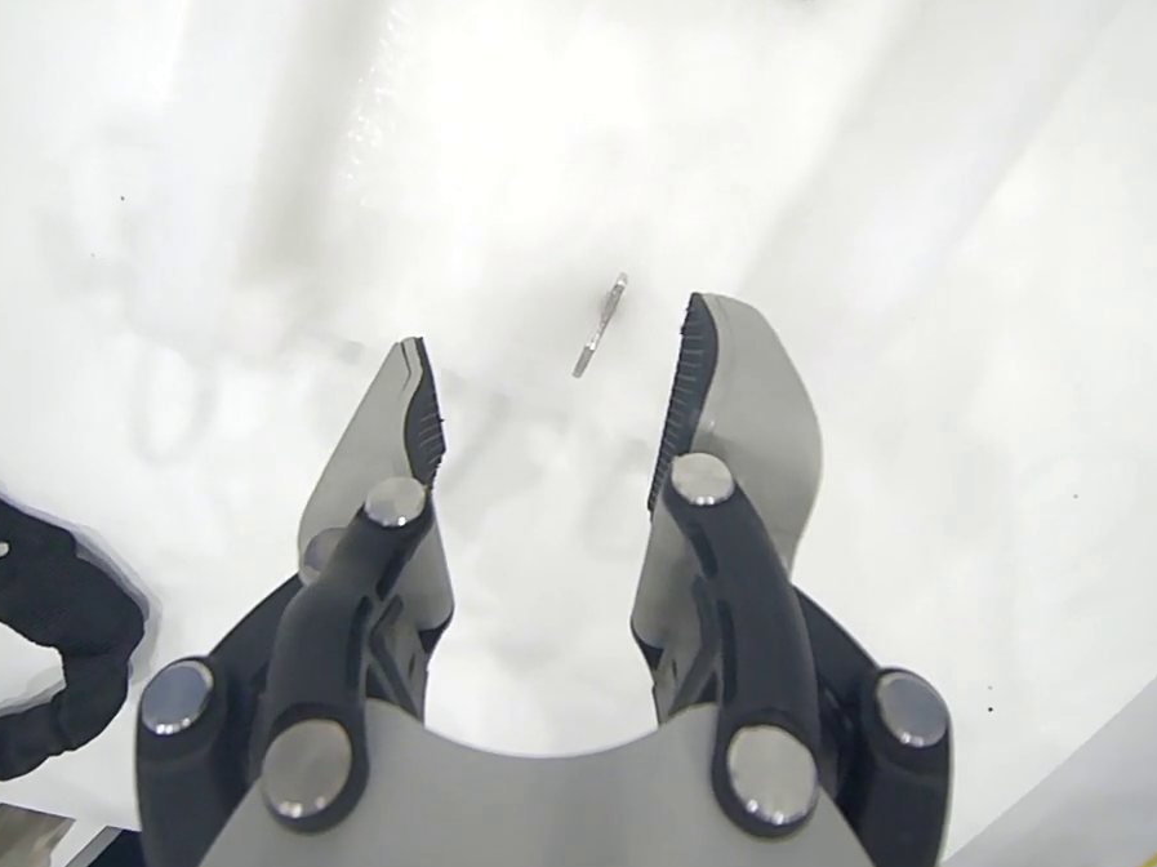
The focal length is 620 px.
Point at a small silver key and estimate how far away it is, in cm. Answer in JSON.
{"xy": [604, 320], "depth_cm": 17.8}
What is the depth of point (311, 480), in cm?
21.7
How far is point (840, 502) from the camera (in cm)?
23.1
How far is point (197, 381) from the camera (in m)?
0.198
